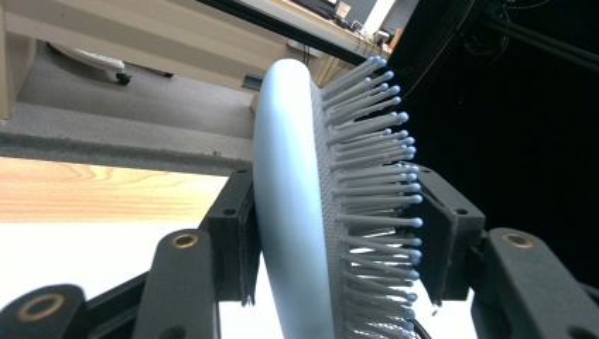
Q1. Work out how far pixel (325, 281) is from the camera's viewpoint.
(A) 3 inches (B) 1 inch
A1. (A)

Q2. Work out how far pixel (129, 274) is from the camera's viewpoint.
(A) 5 inches (B) 9 inches (C) 16 inches (D) 30 inches
A2. (B)

Q3. Work out how far pixel (424, 239) is from the camera's viewpoint.
(A) 1 inch (B) 3 inches (C) 2 inches
A3. (B)

Q4. Work out how far pixel (43, 178) is from the camera's viewpoint.
(A) 11 inches (B) 24 inches (C) 5 inches
A4. (A)

Q5. Work out how far pixel (490, 40) is from the camera's viewpoint.
(A) 46 inches (B) 91 inches (C) 65 inches
A5. (A)

Q6. Work out how far pixel (328, 307) is from the camera's viewpoint.
(A) 3 inches (B) 2 inches
A6. (A)

